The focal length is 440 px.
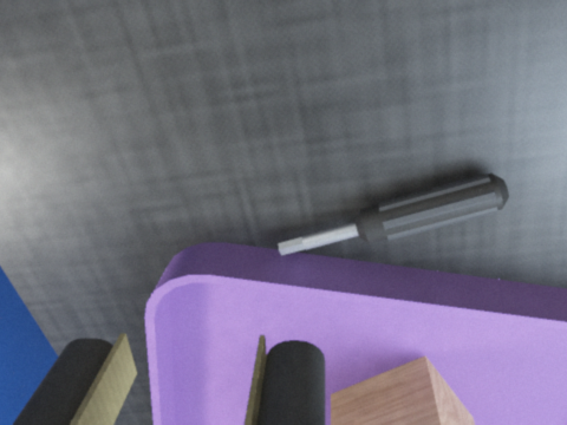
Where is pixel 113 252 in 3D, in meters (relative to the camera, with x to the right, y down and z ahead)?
(-0.070, 0.016, 0.189)

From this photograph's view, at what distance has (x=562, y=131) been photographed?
0.143 metres

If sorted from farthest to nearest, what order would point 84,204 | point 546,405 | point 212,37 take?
1. point 546,405
2. point 84,204
3. point 212,37

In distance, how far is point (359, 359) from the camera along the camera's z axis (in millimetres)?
202

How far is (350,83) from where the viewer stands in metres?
0.143

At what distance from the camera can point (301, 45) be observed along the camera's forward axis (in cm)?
13.9

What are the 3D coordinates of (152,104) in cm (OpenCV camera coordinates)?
(-4.4, -3.7, 15.5)

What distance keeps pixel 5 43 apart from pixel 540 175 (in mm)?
186

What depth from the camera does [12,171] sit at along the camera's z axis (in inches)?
6.87

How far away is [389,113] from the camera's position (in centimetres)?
14.7

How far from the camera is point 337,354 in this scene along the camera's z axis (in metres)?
0.202

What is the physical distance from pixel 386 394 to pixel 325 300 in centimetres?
5.2

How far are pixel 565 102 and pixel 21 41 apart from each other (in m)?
0.177

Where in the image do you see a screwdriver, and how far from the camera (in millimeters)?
(415, 213), 149 millimeters

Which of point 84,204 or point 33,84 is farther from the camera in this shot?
point 84,204

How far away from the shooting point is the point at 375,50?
0.137 metres

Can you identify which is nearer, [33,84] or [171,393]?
[33,84]

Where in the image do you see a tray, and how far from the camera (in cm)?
(379,340), 19.5 cm

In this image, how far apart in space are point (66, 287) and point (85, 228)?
0.115 ft
